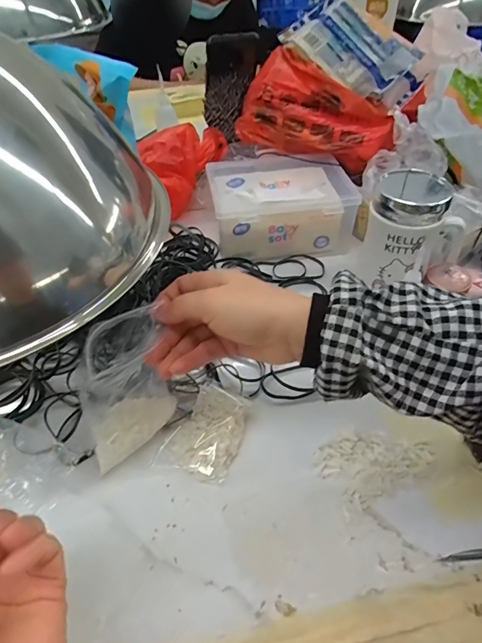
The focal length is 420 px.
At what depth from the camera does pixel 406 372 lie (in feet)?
0.882

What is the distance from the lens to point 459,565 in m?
0.311

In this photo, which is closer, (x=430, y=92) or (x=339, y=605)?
(x=339, y=605)

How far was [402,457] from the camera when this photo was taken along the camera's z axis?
36.7 centimetres

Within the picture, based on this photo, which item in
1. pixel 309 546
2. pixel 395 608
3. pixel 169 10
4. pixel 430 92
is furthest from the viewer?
pixel 169 10

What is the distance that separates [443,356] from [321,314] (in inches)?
3.10

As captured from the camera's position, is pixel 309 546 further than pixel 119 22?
No

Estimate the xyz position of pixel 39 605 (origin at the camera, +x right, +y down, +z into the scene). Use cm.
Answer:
(-10.3, 14.5, 21.6)

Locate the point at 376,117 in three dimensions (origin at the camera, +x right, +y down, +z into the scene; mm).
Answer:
(177, -265, 552)

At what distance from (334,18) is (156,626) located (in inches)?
26.75

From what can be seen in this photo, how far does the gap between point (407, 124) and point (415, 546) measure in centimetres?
46.4

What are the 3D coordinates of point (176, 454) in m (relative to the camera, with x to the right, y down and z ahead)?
(-0.057, 0.117, 0.373)

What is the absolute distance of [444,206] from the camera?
42.0cm

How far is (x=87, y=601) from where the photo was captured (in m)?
0.301

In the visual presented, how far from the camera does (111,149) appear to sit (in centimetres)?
30.4

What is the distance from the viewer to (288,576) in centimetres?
30.8

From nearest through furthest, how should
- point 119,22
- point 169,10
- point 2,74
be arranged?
point 2,74
point 169,10
point 119,22

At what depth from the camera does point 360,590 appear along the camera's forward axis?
301 mm

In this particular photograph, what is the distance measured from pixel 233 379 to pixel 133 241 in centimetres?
17.4

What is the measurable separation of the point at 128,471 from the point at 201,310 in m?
0.170

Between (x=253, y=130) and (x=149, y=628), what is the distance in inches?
23.15

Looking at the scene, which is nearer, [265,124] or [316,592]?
[316,592]

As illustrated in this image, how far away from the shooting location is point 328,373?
0.876ft
